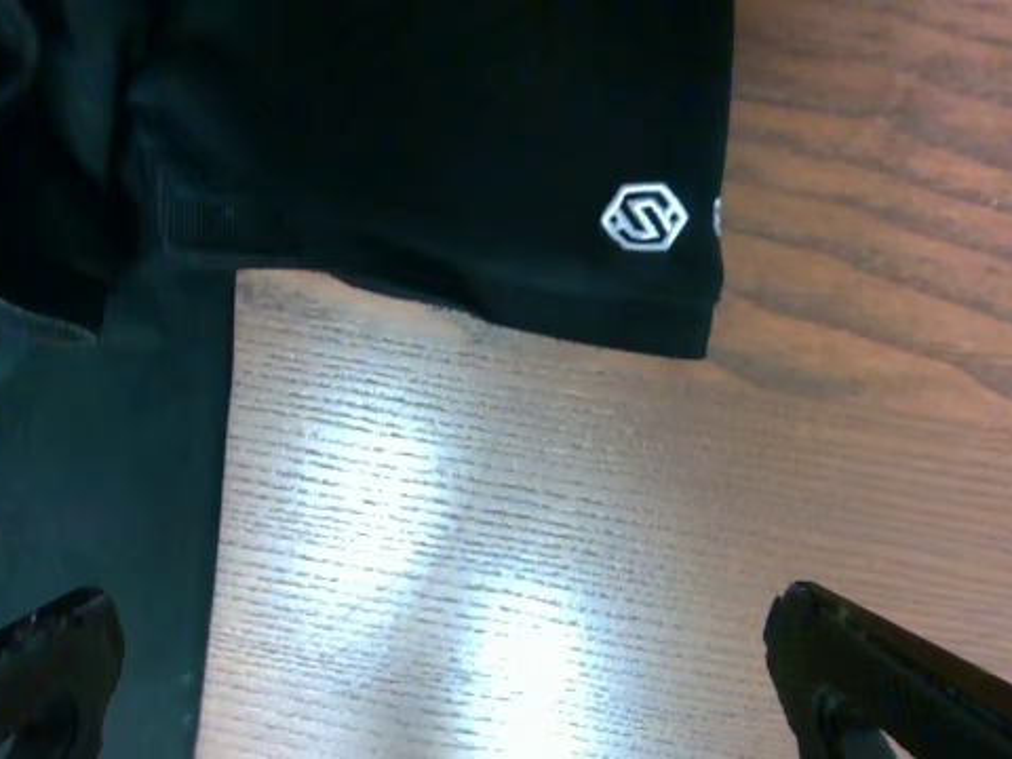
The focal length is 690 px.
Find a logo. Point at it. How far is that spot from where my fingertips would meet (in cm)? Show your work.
Where the fingertips would meet: pixel (438, 623), depth: about 9.5 cm
Logo: pixel (644, 220), depth: about 16.3 cm
Forward = object depth - fingertip depth = 16.3 - 9.5 = 6.8 cm
Right of the fingertips: about 4.8 cm
Down from the fingertips: about -7.2 cm
Straight-line distance = sqrt(forward^2 + right^2 + down^2) = sqrt(6.8^2 + 4.8^2 + (-7.2)^2) = 11.0 cm
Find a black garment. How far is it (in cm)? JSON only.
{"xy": [45, 157], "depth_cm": 13.3}
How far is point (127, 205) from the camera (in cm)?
15.7
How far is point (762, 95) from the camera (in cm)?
16.4
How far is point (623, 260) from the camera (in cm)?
16.5
